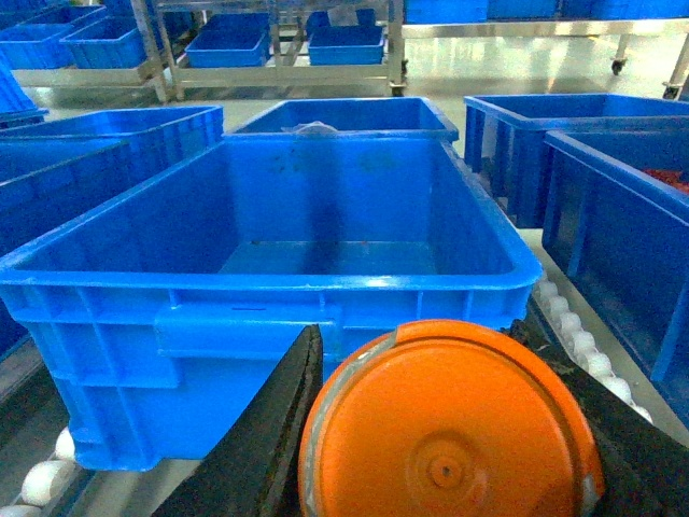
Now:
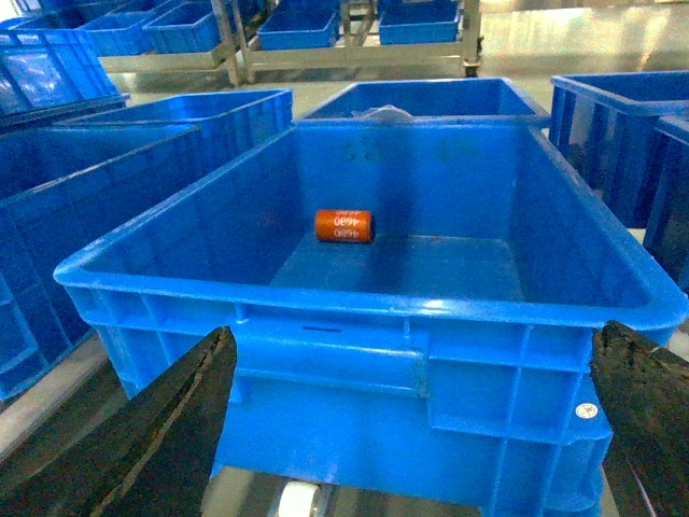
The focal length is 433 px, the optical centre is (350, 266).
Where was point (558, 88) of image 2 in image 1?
[469, 107]
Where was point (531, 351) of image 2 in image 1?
[425, 315]
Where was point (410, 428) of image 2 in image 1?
hidden
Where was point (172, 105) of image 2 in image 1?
[97, 119]
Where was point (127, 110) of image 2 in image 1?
[47, 124]
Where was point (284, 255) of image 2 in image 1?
[218, 264]
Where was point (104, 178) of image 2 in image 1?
[25, 191]
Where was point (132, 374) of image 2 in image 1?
[68, 371]
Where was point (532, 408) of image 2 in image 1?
hidden
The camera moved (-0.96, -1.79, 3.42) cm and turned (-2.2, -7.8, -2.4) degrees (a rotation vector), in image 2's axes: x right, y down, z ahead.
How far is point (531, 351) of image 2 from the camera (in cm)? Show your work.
Same point in image 1: (425, 315)
Lens distortion: small
Corrected for the turn = (425, 315) rotated by (2.2, 7.8, 2.4) degrees = (485, 304)
Disparity in y = 304 - 351 = -47 px
Pixels from centre = 304 - 266 = 38 px
Depth = (focal length * move down - pixels from centre * move ahead) / disparity = (433 * (-1.79) - 38 * 3.42) / (-47) = (-775.07 - 129.96) / (-47) = -905.03 / (-47) = 19.3 cm
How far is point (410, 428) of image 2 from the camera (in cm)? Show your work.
Same point in image 1: hidden, so can't triangulate
Depth: about 23.2 cm
